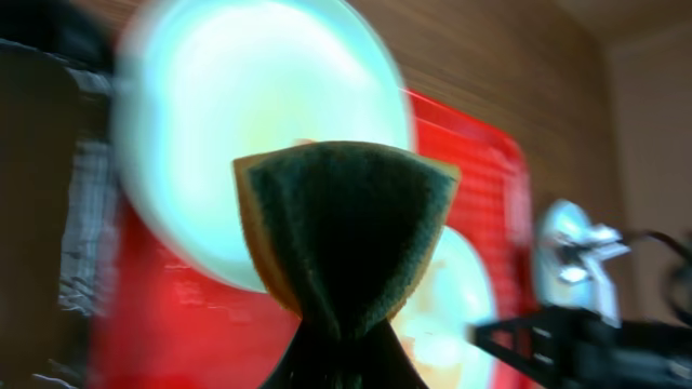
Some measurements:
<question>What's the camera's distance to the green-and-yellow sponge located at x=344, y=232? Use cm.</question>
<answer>The green-and-yellow sponge located at x=344, y=232 lies at roughly 8.3cm from the camera.</answer>
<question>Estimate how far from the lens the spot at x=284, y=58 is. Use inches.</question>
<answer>The z-distance from the camera to the spot at x=284, y=58 is 8.9in.</answer>
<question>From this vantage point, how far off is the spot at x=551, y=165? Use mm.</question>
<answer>Measured from the camera, the spot at x=551, y=165 is 503mm away.</answer>
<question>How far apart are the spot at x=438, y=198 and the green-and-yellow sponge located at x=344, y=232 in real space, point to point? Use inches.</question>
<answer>Taking depth into account, the spot at x=438, y=198 and the green-and-yellow sponge located at x=344, y=232 are 1.0in apart.</answer>
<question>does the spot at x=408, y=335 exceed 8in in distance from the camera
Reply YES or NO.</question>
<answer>YES</answer>
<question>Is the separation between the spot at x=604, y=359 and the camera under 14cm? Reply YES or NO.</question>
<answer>NO</answer>
